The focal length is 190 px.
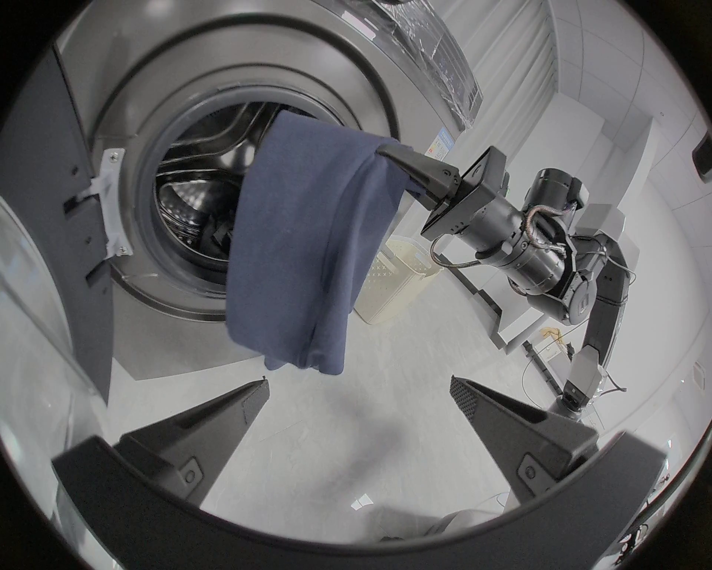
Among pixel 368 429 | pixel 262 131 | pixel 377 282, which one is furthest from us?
pixel 377 282

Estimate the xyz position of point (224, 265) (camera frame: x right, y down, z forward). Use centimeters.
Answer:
(-24.9, -3.5, 32.1)

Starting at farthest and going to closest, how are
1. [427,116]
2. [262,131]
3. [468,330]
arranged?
[468,330]
[262,131]
[427,116]

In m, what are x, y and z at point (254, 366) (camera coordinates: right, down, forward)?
(-0.302, 0.247, 0.511)

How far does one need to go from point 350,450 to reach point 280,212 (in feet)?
2.073

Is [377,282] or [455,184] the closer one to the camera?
[455,184]

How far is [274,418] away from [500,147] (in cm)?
244.5

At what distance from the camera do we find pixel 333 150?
0.471ft

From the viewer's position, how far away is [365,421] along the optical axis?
549 millimetres

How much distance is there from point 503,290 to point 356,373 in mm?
2356

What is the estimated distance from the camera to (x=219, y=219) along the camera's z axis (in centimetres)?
40.2

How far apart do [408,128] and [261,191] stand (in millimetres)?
241

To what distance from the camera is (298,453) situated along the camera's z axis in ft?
1.289

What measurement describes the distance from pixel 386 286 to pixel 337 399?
453mm

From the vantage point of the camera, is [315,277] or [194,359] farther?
[194,359]

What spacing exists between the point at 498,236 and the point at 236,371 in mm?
638

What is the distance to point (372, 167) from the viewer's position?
0.146 metres

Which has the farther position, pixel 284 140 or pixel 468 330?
pixel 468 330

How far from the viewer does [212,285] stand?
0.890 ft

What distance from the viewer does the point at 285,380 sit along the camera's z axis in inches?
20.88

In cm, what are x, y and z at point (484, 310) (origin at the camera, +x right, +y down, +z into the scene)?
(157.2, 31.8, 208.2)

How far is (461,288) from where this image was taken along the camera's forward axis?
213.1 cm

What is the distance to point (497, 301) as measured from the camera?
2.176 meters
